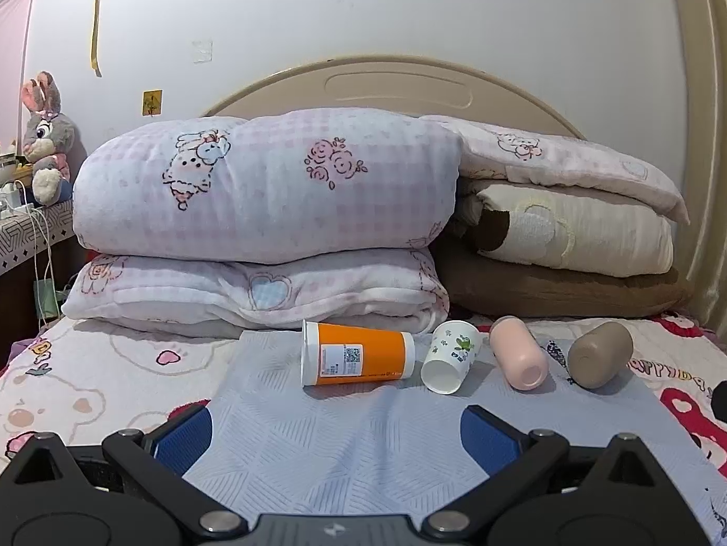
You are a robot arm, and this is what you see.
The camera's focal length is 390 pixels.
Q: Exceeds 1 inch in width: the orange cup at pixel (337, 354)? Answer yes or no.
A: Yes.
Q: What's the end-to-end length of the orange cup at pixel (337, 354) in inches?
A: Approximately 5.5 inches.
Q: How far off is the orange cup at pixel (337, 354) from the pink cup at pixel (520, 356) in inches?
A: Approximately 9.2 inches.
